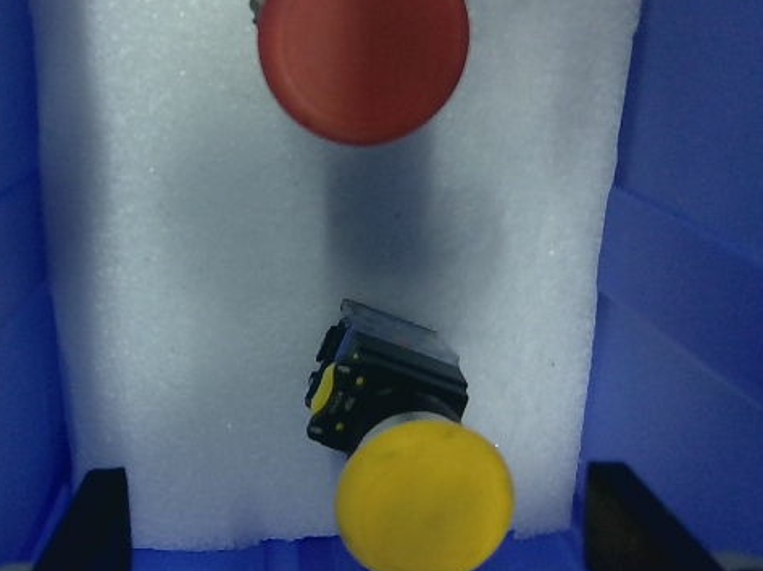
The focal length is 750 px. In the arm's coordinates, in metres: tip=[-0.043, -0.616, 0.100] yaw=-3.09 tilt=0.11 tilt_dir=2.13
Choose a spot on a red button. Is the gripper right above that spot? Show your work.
Red button: at (365, 34)
Spot straight below the gripper: (351, 485)
Gap right in the picture ≈ 0.002 m
Gap up in the picture ≈ 0.093 m
Picture right, in the arm's axes = (cos(yaw), sin(yaw)) = (cos(-3.09), sin(-3.09)) = (-0.999, -0.052)
Picture up, in the arm's axes = (-sin(yaw), cos(yaw)) = (0.052, -0.999)
Move = gap right * picture right + gap up * picture up = 0.002 * (-0.999, -0.052) + 0.093 * (0.052, -0.999) = (0.003, -0.093) m
New position = tip + move = (-0.043, -0.616) + (0.003, -0.093) = (-0.040, -0.709) m
Distance to move = sqrt(0.003^2 + (-0.093)^2) = 0.093 m
Lined up (within 0.02 m)? 0.093 >= 0.02, so no
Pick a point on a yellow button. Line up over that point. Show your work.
Yellow button: at (423, 499)
Spot straight below the gripper: (351, 485)
Gap right in the picture ≈ 0.015 m
Gap up in the picture ≈ -0.001 m
Picture right, in the arm's axes = (cos(yaw), sin(yaw)) = (cos(-3.09), sin(-3.09)) = (-0.999, -0.052)
Picture up, in the arm's axes = (-sin(yaw), cos(yaw)) = (0.052, -0.999)
Move = gap right * picture right + gap up * picture up = 0.015 * (-0.999, -0.052) + (-0.001) * (0.052, -0.999) = (-0.015, 0.000) m
New position = tip + move = (-0.043, -0.616) + (-0.015, 0.000) = (-0.058, -0.616) m
Distance to move = sqrt((-0.015)^2 + 0.000^2) = 0.015 m
Lined up to begin with (within 0.02 m)? 0.015 < 0.02, so yes
